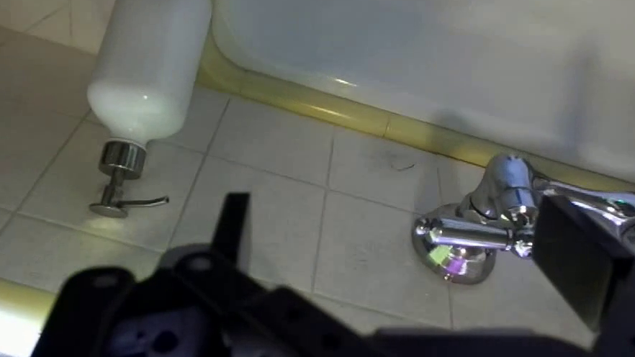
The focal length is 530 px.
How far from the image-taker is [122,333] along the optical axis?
0.10 meters

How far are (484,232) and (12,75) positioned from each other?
1.356ft

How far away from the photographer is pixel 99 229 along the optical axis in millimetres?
375

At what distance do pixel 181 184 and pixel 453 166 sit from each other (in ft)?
0.89

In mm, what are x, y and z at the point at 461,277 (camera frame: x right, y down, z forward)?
(116, 80, 436)

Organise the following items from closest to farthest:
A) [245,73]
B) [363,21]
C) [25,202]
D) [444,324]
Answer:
[25,202] → [444,324] → [245,73] → [363,21]

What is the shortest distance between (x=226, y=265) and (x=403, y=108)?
447 mm

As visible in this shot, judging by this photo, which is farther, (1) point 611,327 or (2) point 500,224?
(2) point 500,224

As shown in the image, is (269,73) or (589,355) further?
(269,73)

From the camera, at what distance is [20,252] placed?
0.34 metres

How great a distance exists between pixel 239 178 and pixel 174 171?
0.05 m

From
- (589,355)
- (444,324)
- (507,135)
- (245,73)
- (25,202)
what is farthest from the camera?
(507,135)

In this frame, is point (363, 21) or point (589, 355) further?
point (363, 21)

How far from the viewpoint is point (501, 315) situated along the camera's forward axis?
1.408 feet

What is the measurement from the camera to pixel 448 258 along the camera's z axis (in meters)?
0.43

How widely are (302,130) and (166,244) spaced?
0.618 ft

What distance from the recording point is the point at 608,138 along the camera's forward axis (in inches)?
23.67

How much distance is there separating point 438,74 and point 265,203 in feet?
0.97

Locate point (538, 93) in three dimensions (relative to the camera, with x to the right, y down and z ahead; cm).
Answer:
(26.8, -10.5, 65.6)

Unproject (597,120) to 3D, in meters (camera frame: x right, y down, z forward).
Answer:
(0.326, -0.068, 0.632)

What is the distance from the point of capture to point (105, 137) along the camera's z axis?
435mm

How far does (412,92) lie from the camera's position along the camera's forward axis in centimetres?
54.5

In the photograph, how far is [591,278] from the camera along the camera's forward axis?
13.5cm
